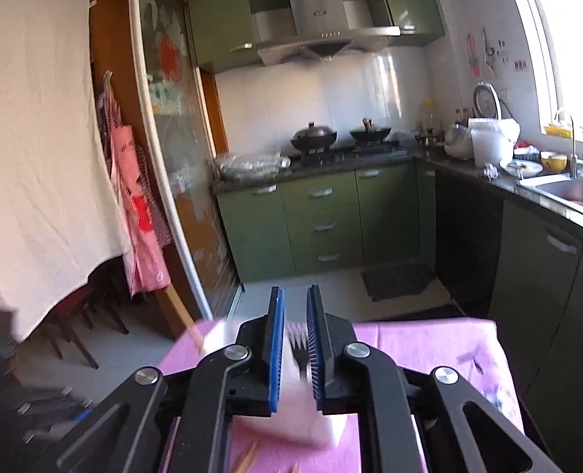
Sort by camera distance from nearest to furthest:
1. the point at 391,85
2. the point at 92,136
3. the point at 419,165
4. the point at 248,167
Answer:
the point at 92,136 → the point at 419,165 → the point at 248,167 → the point at 391,85

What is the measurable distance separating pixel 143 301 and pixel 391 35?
2.669 m

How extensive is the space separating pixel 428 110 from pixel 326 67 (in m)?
0.871

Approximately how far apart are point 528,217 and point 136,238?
151.9cm

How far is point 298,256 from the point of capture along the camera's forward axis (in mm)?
1909

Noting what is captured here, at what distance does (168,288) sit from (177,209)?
412mm

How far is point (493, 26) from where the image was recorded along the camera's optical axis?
993 millimetres

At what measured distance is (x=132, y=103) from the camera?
3.440 ft

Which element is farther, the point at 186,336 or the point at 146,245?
the point at 146,245

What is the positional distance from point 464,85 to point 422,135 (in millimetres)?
504

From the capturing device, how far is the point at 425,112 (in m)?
1.958

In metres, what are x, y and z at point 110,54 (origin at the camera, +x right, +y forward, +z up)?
(-0.869, 0.959, 0.865)

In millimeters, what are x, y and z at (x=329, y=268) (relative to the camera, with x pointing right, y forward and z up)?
(261, 1937, -219)

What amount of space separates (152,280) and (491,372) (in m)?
1.305

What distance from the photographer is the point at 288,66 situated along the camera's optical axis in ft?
6.287

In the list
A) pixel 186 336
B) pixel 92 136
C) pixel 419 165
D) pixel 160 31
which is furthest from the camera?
pixel 419 165

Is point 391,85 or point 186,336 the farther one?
point 391,85

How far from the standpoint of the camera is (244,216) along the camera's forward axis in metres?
1.806

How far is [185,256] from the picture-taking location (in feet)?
4.166

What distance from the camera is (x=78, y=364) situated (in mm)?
1408

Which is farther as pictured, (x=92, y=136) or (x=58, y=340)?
(x=58, y=340)

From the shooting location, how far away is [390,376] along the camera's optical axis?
66 millimetres

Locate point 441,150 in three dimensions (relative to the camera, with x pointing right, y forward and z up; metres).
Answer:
(0.936, 1.554, 0.530)
